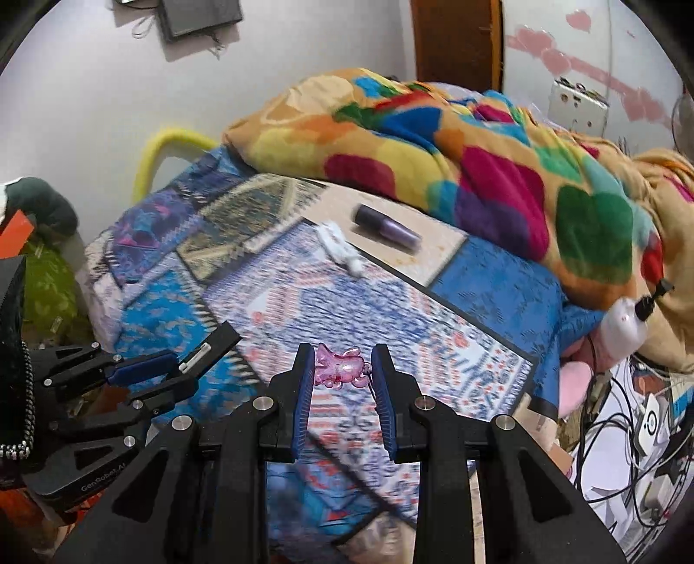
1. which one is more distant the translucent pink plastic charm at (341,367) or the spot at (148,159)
spot at (148,159)
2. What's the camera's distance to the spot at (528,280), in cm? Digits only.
24.1
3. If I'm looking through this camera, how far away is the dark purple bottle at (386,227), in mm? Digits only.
292
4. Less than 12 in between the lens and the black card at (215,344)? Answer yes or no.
yes
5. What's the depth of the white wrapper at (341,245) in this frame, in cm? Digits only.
30.2
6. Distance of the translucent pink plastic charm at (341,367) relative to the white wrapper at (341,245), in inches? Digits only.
7.7
